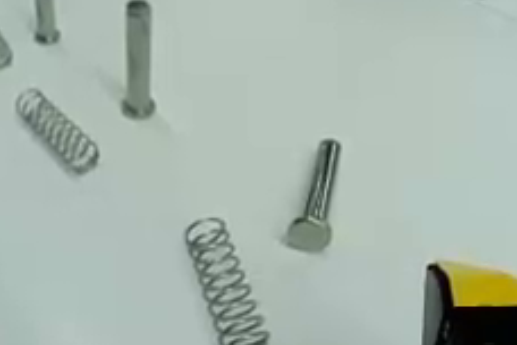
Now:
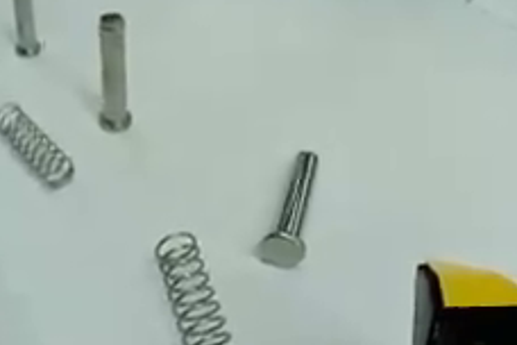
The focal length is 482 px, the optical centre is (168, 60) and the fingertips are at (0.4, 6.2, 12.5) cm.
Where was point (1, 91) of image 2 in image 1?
[21, 78]
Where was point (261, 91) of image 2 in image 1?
[282, 81]
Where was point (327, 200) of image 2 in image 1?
[350, 188]
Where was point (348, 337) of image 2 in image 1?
[373, 321]
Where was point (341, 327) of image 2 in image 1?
[365, 314]
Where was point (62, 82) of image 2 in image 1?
[83, 70]
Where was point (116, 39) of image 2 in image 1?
[143, 26]
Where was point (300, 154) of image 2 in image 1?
[323, 142]
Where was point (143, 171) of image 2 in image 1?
[169, 158]
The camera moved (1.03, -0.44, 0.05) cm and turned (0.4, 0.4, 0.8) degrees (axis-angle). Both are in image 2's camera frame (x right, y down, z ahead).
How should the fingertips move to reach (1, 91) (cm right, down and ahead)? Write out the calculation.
In image 1: (21, 78)
Lens distortion: too large to triangulate
Estimated depth ≈ 26.4 cm
Right of the camera ≈ -9.6 cm
Down from the camera ≈ 1.8 cm
Offset = (right, down, depth) - fingertips = (-9.6, 1.8, 26.4) - (0.4, 6.2, 12.5) = (-10.0, -4.4, 13.9) cm
Would closing now pinch that exact spot? no
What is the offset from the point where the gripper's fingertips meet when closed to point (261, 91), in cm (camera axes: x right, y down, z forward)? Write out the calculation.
In image 1: (282, 81)
Lens distortion: small
With the camera's turn undone = (282, 81) rotated by (-0.4, -0.4, -0.8) degrees = (279, 83)
Shift in x = 279 - 261 = 18 px
Pixels from centre = 279 - 168 = 111 px
Depth = (focal length × move right - pixels from centre × move ahead) / shift = (482 × 1.03 - 111 × 0.05) / 18 = (496.46 - 5.55) / 18 = 490.91 / 18 = 27.3 cm
Right of the camera ≈ 5.4 cm
Down from the camera ≈ 1.8 cm
Offset = (right, down, depth) - fingertips = (5.4, 1.8, 27.3) - (0.4, 6.2, 12.5) = (5.0, -4.4, 14.8) cm
Would closing now pinch that exact spot? no
